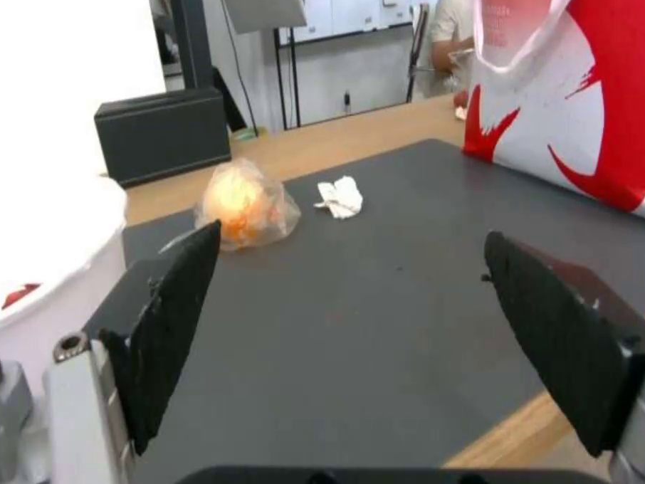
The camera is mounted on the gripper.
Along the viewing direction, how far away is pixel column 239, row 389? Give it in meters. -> 0.232 meters
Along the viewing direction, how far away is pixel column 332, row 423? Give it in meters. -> 0.208 meters
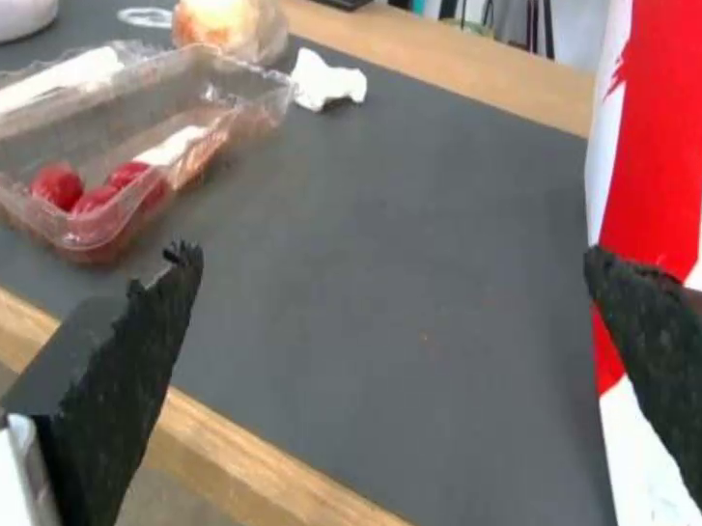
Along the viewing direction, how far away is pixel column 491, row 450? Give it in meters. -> 0.214 meters
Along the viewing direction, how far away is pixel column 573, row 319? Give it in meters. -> 0.285 meters
